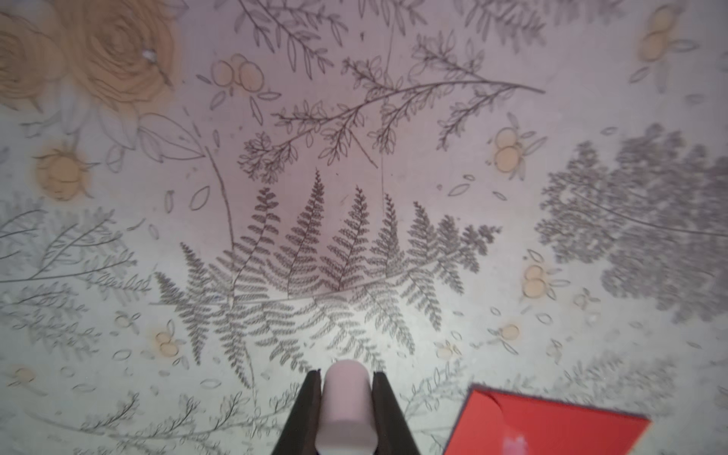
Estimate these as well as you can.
From where the picture was taken, point (211, 393) is about 136 mm away.
The distance from the camera to point (631, 122) comes out to 97 mm.
The estimated distance from point (228, 17) to point (74, 283) is 127 mm.
In this image, the depth of point (338, 288) is roughly 116 mm.
